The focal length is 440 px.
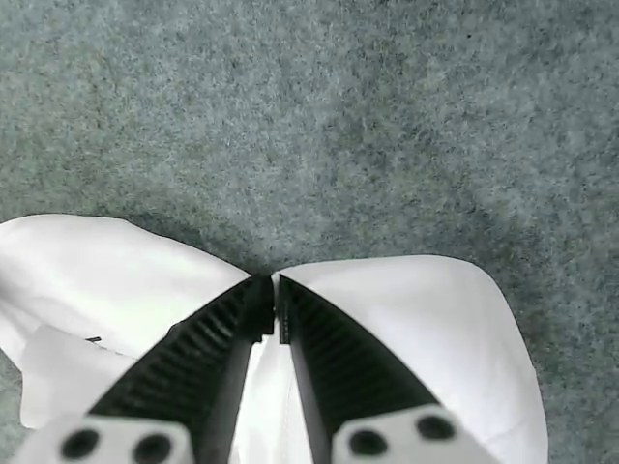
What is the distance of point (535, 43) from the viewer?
168mm

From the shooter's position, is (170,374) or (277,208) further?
(277,208)

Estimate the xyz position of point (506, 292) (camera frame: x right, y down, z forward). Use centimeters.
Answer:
(9.5, 3.1, 20.8)

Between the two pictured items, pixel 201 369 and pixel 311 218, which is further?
pixel 311 218

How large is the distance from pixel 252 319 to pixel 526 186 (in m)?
0.136

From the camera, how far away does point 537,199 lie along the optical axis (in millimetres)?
190

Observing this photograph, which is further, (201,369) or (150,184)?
(150,184)

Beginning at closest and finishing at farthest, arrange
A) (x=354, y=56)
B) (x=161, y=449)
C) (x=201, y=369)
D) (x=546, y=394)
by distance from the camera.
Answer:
(x=161, y=449) < (x=201, y=369) < (x=354, y=56) < (x=546, y=394)

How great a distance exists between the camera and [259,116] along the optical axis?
0.188 m

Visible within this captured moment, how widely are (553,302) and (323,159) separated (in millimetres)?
126

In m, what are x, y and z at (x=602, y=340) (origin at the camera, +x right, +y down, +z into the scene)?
(0.142, 0.054, 0.209)

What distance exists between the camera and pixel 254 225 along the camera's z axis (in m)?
0.206

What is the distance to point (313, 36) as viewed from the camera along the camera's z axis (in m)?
0.174

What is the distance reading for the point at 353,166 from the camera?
192 millimetres

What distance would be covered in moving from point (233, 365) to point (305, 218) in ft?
0.358

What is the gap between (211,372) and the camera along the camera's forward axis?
0.307ft

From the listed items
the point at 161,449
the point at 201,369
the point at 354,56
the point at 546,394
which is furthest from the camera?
the point at 546,394

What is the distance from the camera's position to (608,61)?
0.166 meters

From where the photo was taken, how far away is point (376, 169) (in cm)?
19.2

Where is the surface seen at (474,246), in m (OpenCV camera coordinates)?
(0.078, 0.009, 0.201)

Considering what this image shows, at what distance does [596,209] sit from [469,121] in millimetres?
67

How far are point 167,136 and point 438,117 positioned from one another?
0.382ft

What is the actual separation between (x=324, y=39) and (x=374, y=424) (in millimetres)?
146
